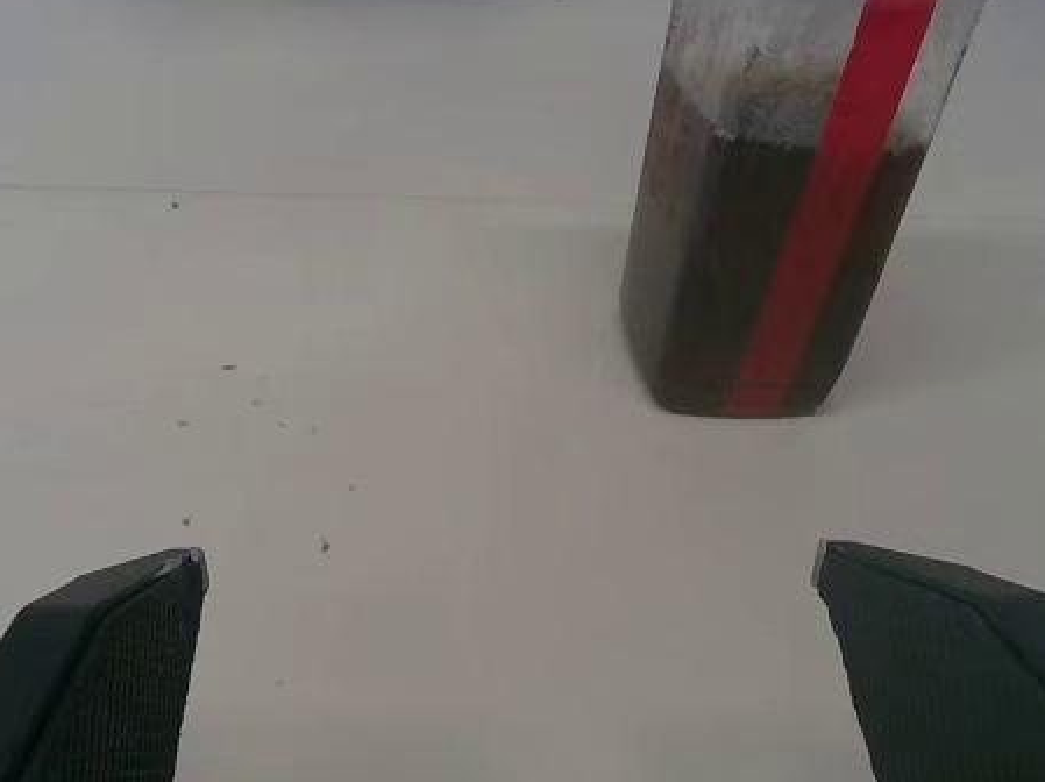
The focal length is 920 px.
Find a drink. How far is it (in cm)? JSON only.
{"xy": [720, 280], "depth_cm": 18.4}
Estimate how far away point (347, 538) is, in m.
0.172
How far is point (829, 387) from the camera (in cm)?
20.1
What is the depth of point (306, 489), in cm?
18.3
